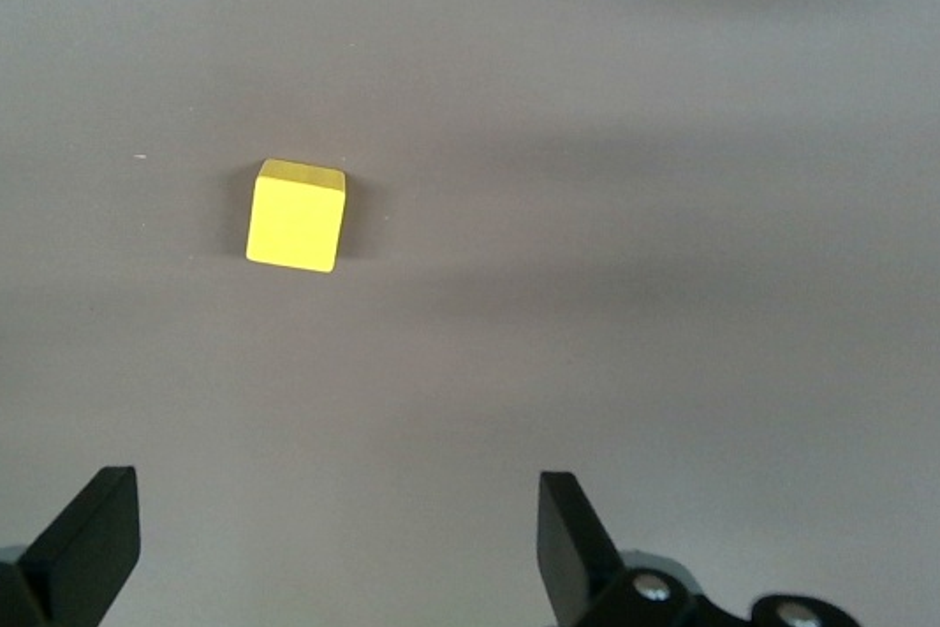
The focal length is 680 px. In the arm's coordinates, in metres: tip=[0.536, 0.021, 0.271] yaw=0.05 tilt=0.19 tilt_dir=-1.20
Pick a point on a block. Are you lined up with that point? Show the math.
Block: at (298, 215)
Spot straight below the gripper: (340, 228)
Gap right in the picture ≈ -0.024 m
Gap up in the picture ≈ 0.008 m
Picture right, in the arm's axes = (cos(yaw), sin(yaw)) = (cos(0.05), sin(0.05)) = (0.999, 0.050)
Picture up, in the arm's axes = (-sin(yaw), cos(yaw)) = (-0.050, 0.999)
Move = gap right * picture right + gap up * picture up = -0.024 * (0.999, 0.050) + 0.008 * (-0.050, 0.999) = (-0.024, 0.007) m
Goal = tip + move = (0.536, 0.021) + (-0.024, 0.007) = (0.512, 0.028) m
Length of the move = sqrt((-0.024)^2 + 0.007^2) = 0.025 m
Lined up (within 0.02 m)? 0.025 >= 0.02, so no
